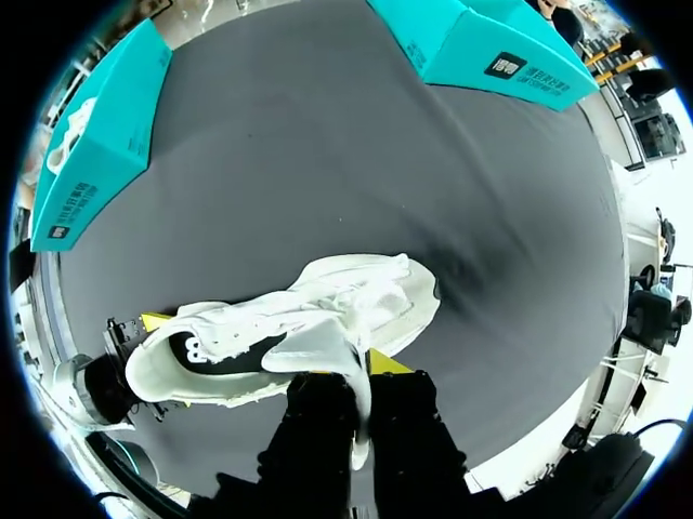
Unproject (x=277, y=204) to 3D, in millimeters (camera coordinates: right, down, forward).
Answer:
(-86, -62, 212)

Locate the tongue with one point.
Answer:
(325, 351)

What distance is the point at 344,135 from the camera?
0.709ft

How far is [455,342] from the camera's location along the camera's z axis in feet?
0.796

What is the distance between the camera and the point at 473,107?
234mm

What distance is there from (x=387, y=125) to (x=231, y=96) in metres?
0.208

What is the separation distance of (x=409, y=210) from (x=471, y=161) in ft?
0.361

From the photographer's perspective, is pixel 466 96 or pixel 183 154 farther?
pixel 466 96

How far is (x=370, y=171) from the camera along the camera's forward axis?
22.2 cm

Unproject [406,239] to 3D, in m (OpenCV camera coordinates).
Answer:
(0.044, -0.027, 0.229)

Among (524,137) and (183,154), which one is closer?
(183,154)

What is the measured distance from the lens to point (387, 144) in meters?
0.222

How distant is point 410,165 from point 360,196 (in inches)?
2.65

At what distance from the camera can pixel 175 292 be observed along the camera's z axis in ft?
0.657

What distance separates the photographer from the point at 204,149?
195mm

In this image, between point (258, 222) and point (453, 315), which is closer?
point (258, 222)

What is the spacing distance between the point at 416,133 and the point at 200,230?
267 millimetres

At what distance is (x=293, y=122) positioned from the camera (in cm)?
20.8
